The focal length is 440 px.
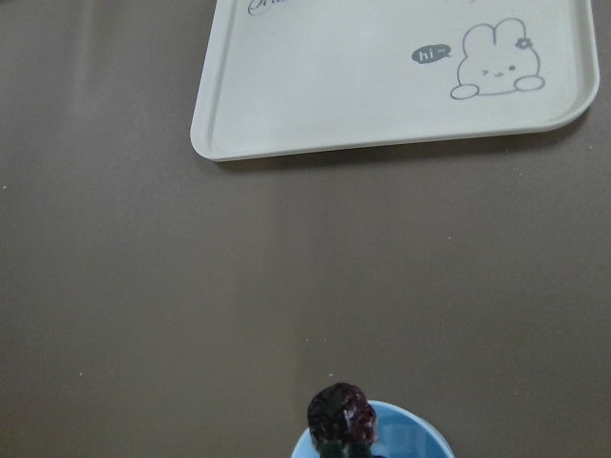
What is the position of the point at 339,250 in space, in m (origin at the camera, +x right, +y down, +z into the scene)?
(0.023, 0.016, 0.313)

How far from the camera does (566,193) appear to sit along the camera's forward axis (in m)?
0.268

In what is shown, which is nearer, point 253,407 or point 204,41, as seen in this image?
point 253,407

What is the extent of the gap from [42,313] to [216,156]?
0.218 meters

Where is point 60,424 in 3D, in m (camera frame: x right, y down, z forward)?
(-0.199, 0.159, 0.356)

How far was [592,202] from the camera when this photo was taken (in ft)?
0.858

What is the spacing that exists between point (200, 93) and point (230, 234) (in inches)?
5.64

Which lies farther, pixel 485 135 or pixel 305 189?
pixel 305 189

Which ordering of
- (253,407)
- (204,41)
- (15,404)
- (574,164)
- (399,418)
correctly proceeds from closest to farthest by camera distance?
(399,418)
(574,164)
(253,407)
(15,404)
(204,41)

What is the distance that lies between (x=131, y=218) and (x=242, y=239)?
0.398 feet

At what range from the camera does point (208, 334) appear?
0.331 m

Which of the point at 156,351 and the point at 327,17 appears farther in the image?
the point at 327,17

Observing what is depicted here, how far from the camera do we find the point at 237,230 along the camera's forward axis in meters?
0.352

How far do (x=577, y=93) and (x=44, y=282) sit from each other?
0.462 m

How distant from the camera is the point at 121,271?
384 millimetres

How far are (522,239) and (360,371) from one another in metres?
0.130

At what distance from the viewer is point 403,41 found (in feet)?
1.138

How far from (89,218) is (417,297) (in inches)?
12.41

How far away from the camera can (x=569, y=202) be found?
0.874 feet

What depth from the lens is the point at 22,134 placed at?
1.666 ft

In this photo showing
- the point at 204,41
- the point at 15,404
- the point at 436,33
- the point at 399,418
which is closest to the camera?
the point at 399,418

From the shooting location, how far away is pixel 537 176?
0.278m

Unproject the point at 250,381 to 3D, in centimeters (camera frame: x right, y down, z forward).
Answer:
(-3.9, 10.7, 30.7)
